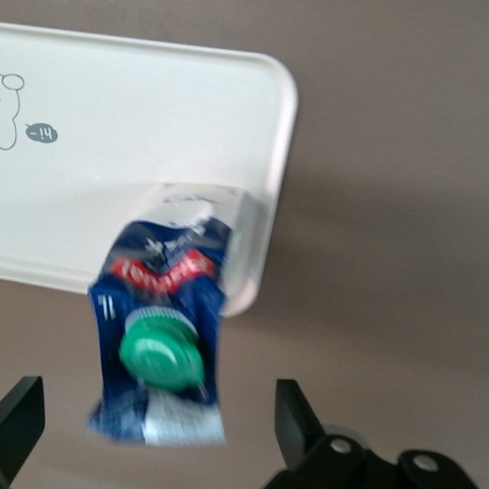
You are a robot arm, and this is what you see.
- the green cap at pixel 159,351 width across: 3.1 centimeters
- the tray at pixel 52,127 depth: 33.3 centimeters
